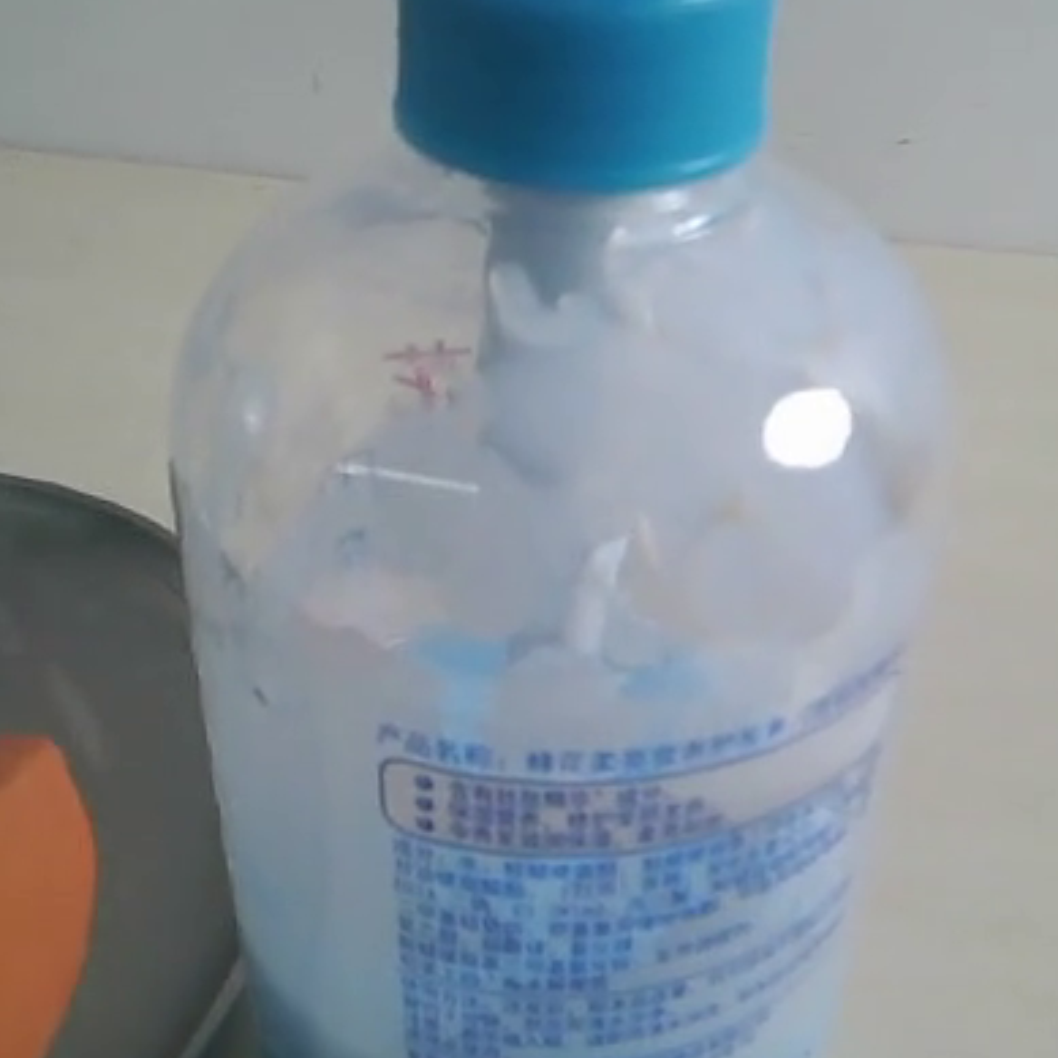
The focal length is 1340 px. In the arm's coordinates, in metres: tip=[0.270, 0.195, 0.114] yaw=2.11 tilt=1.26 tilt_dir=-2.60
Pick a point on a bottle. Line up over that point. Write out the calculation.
Bottle: pixel (558, 444)
Spot straight below the gripper: (600, 960)
Offset right in the image ≈ -0.006 m
Offset up in the image ≈ 0.022 m
Image right, in the arm's axes = (cos(yaw), sin(yaw)) = (cos(2.11), sin(2.11)) = (-0.513, 0.858)
Image up, in the arm's axes = (-sin(yaw), cos(yaw)) = (-0.858, -0.513)
Move = offset right × image right + offset up × image up = -0.006 × (-0.513, 0.858) + 0.022 × (-0.858, -0.513) = (-0.016, -0.016) m
Goal = tip + move = (0.270, 0.195) + (-0.016, -0.016) = (0.254, 0.179) m
Length of the move = √((-0.016)² + (-0.016)²) = 0.023 m
Lined up already (within 0.02 m)? 0.023 ≥ 0.02, so no
